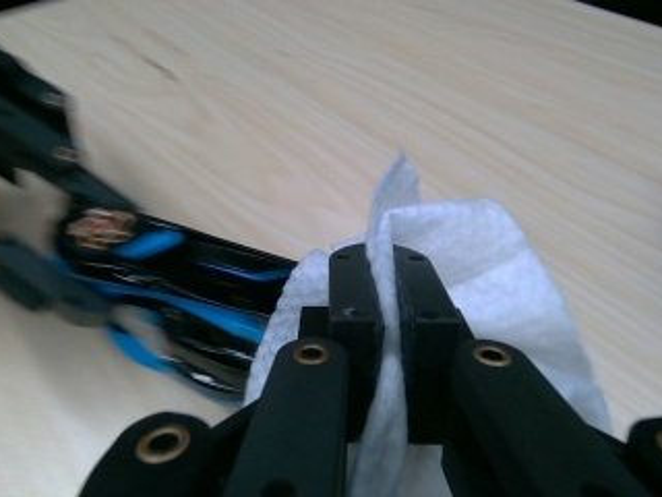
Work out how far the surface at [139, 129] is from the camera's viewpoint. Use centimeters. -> 28.1 cm
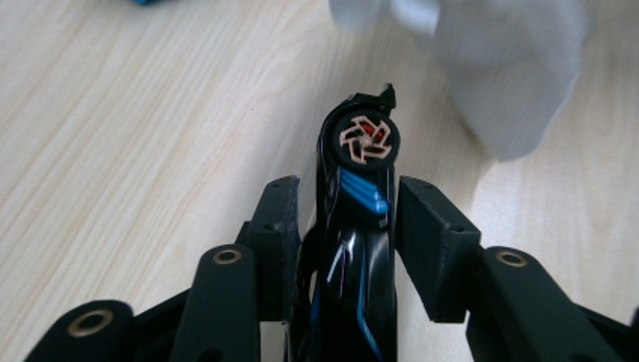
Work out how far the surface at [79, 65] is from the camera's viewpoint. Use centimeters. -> 21.7 cm
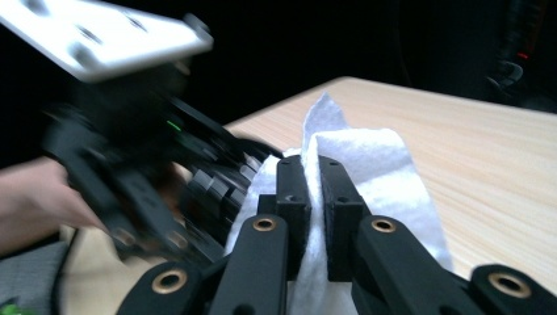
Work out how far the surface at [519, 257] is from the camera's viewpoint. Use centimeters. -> 22.6 cm
